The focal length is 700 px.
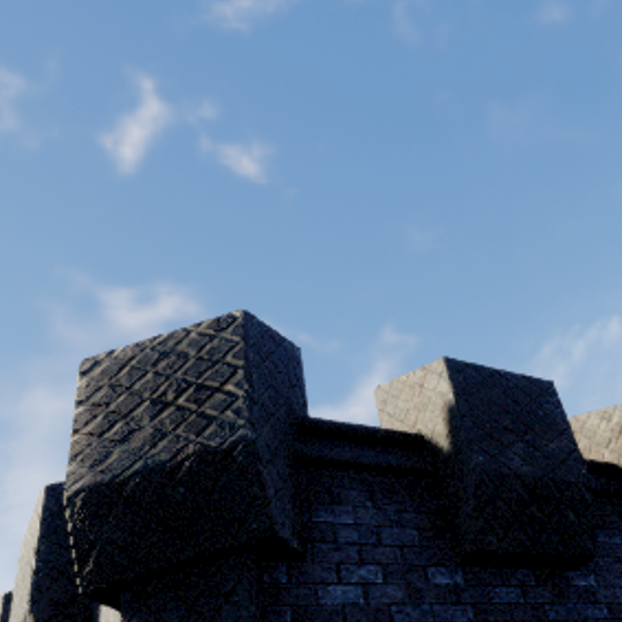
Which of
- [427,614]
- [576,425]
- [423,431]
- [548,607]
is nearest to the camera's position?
[427,614]

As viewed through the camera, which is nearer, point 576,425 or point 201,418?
point 201,418

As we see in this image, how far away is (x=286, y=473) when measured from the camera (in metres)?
5.10

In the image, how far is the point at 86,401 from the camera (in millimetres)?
5513

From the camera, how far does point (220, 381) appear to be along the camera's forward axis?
16.9 ft

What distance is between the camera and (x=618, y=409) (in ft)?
23.9

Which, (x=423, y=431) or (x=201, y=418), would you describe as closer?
(x=201, y=418)

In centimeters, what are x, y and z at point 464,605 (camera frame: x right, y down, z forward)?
(118, 231, 511)

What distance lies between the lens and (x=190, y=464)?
15.9 ft

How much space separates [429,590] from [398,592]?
275mm

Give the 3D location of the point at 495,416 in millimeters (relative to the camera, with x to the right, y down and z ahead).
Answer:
(1627, 971, 5941)

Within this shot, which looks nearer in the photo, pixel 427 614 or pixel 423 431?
pixel 427 614

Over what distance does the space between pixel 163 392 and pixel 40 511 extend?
8.15ft

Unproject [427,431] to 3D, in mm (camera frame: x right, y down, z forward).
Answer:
(1055, 1133, 6163)

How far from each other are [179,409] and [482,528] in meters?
2.44

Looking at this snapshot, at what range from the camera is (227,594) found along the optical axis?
4.48 meters

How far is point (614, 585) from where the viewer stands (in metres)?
5.84

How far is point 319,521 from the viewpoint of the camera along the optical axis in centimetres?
515

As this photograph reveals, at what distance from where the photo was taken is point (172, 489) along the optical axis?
4.82 m

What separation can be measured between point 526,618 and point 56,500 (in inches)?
175

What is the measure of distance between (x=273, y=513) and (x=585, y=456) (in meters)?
4.55

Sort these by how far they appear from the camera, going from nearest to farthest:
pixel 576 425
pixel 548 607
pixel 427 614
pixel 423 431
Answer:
pixel 427 614, pixel 548 607, pixel 423 431, pixel 576 425

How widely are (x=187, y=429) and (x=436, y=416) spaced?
87.1 inches
